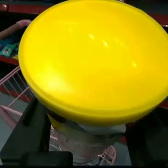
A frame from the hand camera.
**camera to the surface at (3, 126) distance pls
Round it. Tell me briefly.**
The surface at (3, 126) sits 127 cm from the camera.

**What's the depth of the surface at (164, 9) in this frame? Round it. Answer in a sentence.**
The surface at (164, 9) lies at roughly 60 cm from the camera.

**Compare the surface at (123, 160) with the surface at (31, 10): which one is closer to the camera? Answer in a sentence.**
Between the surface at (123, 160) and the surface at (31, 10), the one more in the foreground is the surface at (31, 10).

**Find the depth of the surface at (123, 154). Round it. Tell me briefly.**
The surface at (123, 154) is at a depth of 107 cm.

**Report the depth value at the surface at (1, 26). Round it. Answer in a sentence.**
From the lens, the surface at (1, 26) is about 131 cm away.

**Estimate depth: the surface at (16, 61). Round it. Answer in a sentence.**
In camera coordinates, the surface at (16, 61) has a depth of 106 cm.

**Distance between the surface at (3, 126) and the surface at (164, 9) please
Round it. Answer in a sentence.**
Taking depth into account, the surface at (3, 126) and the surface at (164, 9) are 137 cm apart.

